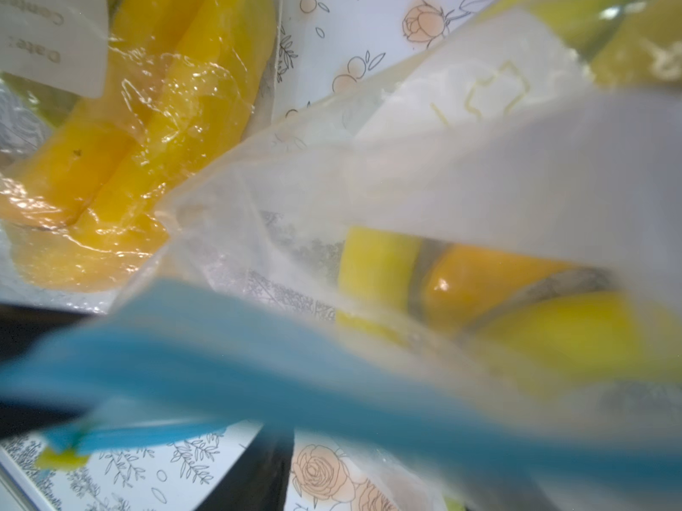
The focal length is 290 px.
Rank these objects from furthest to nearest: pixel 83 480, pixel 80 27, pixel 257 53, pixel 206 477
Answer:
1. pixel 83 480
2. pixel 206 477
3. pixel 257 53
4. pixel 80 27

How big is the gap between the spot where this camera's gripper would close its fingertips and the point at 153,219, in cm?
12.2

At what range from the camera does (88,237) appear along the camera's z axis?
0.446ft

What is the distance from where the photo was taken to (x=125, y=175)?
0.426ft

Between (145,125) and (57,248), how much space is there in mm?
67

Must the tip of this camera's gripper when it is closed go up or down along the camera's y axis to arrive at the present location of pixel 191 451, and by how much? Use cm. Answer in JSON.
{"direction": "down", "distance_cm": 5.2}

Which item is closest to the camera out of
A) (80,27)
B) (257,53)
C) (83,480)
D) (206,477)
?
(80,27)

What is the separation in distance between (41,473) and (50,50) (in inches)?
9.02

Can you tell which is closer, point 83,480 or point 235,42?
point 235,42

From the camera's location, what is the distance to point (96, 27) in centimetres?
10.8

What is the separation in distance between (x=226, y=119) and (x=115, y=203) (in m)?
0.057

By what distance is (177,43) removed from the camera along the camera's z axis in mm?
119

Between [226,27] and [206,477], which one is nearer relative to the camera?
[226,27]

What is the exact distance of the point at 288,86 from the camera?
5.88 inches

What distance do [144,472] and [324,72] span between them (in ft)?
0.758

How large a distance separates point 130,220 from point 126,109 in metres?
0.041

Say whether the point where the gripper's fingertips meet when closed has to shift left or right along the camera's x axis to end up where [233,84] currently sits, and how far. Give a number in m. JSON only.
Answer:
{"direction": "left", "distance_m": 0.055}

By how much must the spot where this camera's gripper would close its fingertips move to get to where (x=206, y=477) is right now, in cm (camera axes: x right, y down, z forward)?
(-8.5, 6.5, 7.4)

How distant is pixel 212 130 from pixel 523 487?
6.14 inches

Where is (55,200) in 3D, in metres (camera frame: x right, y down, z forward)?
(-0.119, -0.022, 0.134)

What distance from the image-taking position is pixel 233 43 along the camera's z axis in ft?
0.393

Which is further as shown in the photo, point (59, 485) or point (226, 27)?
point (59, 485)

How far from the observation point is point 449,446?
12.0 cm

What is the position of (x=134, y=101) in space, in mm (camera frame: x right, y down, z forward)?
(-79, -56, 121)

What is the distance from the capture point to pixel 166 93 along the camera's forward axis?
12.2 centimetres

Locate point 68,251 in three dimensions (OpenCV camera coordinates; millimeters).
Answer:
(-120, -2, 140)

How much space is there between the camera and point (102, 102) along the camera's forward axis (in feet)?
0.391
